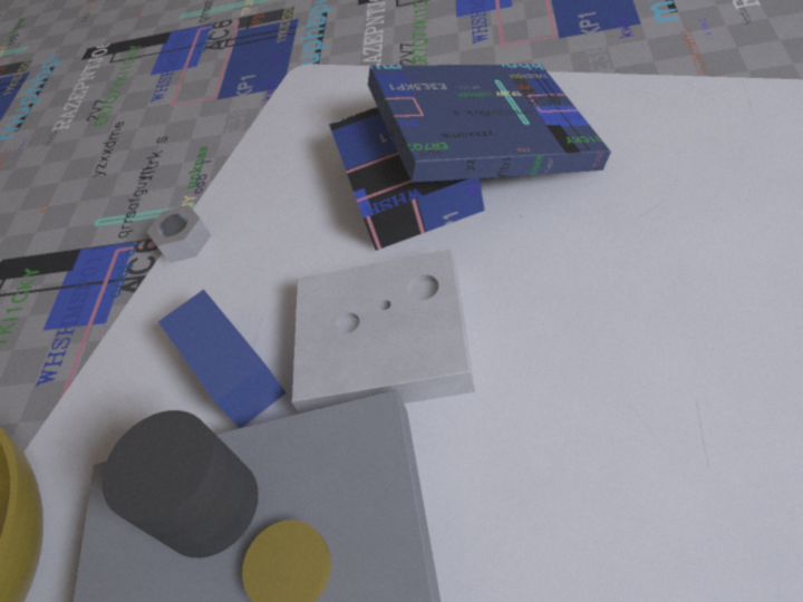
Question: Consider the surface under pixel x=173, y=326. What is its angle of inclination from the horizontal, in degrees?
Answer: 0 deg

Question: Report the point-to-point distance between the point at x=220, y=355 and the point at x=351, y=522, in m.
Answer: 0.115 meters

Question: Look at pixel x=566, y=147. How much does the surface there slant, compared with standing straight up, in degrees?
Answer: 68 deg

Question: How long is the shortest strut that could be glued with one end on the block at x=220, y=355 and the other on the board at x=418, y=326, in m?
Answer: 0.011 meters

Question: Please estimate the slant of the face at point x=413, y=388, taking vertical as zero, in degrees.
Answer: 0 deg

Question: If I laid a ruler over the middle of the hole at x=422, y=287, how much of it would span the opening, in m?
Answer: 0.017 meters

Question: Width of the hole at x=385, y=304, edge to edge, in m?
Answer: 0.006 meters

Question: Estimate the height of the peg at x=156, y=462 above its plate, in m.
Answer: 0.048 meters

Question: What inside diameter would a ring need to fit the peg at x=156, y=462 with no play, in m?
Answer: 0.046 meters

